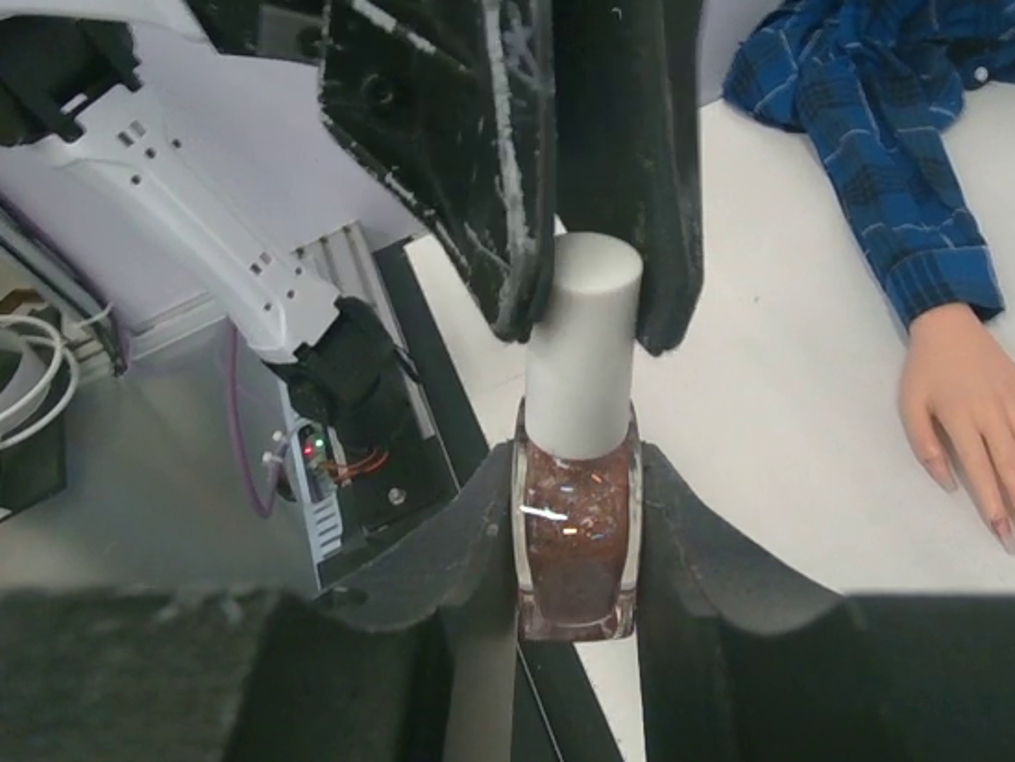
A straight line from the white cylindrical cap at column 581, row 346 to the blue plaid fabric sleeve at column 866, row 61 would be 76.4 cm long.
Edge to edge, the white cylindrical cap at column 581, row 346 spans 1.5 cm.
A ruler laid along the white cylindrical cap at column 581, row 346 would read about 3.4 cm.
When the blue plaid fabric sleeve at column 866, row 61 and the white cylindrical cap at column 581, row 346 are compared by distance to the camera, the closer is the white cylindrical cap.
